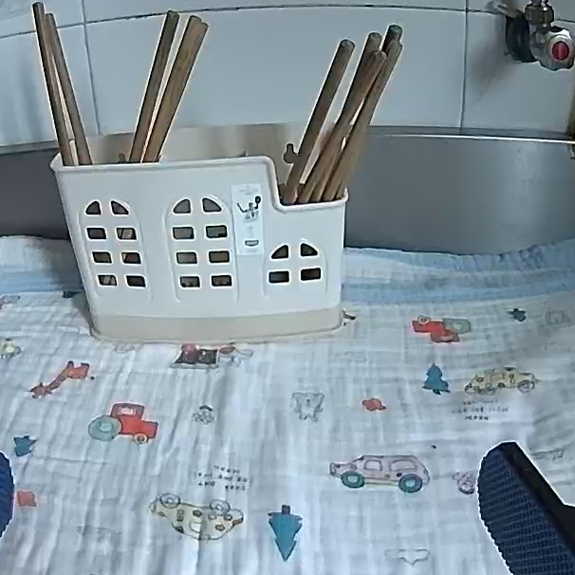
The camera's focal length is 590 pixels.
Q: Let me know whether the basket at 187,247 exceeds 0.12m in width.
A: Yep
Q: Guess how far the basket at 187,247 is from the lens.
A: ~0.386m
